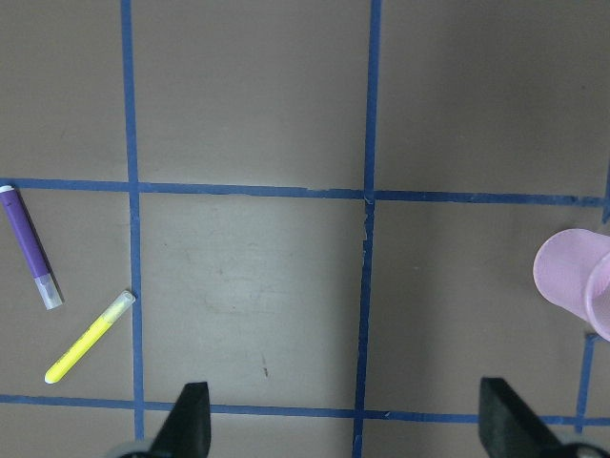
<question>In the wrist-mounted camera's frame, is an up or a down shift needed to point at the purple pen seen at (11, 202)? Return JSON.</question>
<answer>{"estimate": "up"}</answer>
<question>Is the purple pen on the gripper's right or left side? Return JSON.</question>
<answer>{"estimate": "left"}</answer>
<question>Determine how far the end effector tips are from the cup seen at (573, 260). Use cm. Return JSON.</question>
<answer>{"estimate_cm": 32.4}</answer>
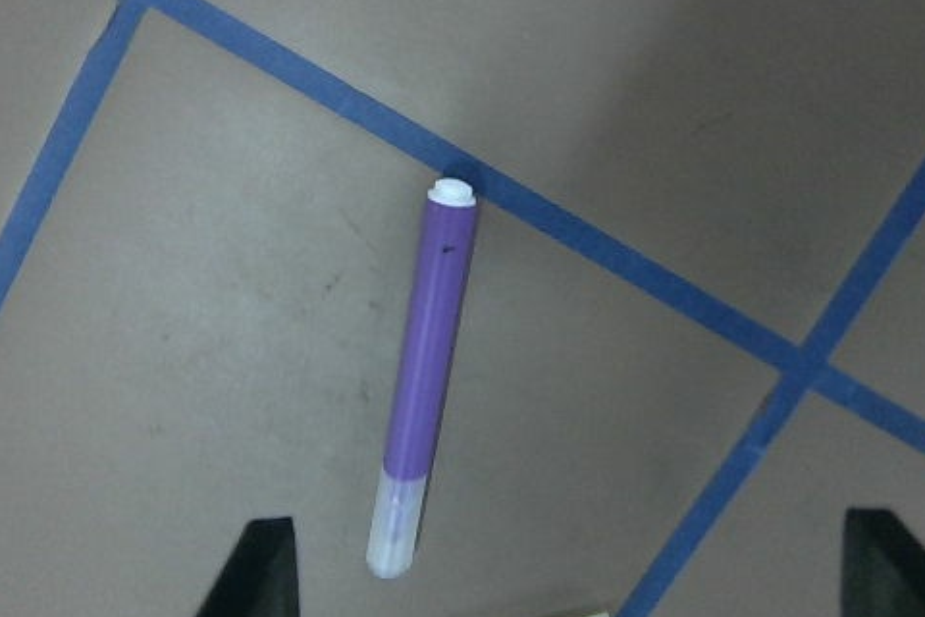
<question>In the wrist-mounted camera's frame, is an up or a down shift needed to point at the purple pen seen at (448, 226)? Return JSON.</question>
<answer>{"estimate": "up"}</answer>
<question>Is the purple pen on the gripper's right or left side? Return JSON.</question>
<answer>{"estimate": "left"}</answer>
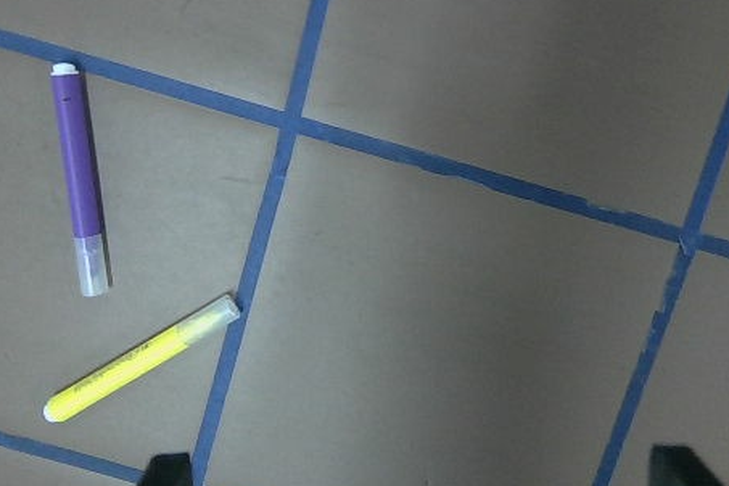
<question>In the wrist-mounted camera's frame, is an up or a down shift needed to point at the purple pen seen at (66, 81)? Return JSON.</question>
<answer>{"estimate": "up"}</answer>
<question>Is the purple pen on the gripper's right or left side? Return JSON.</question>
<answer>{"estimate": "left"}</answer>
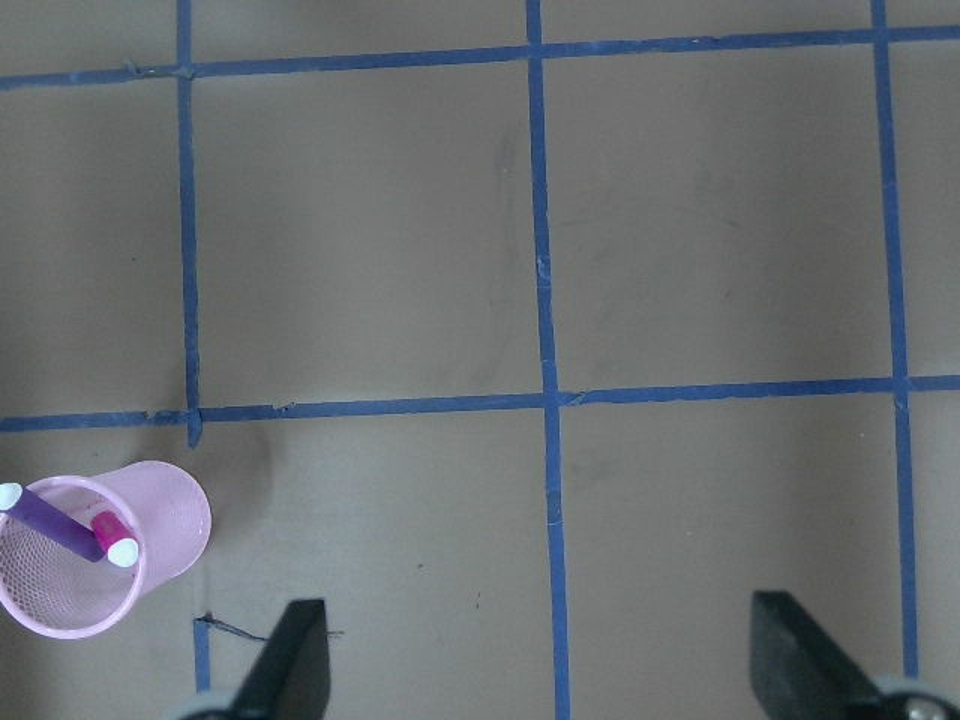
<question>Is the purple pen seen at (21, 503) on the gripper's right or left side? Return JSON.</question>
<answer>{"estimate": "left"}</answer>
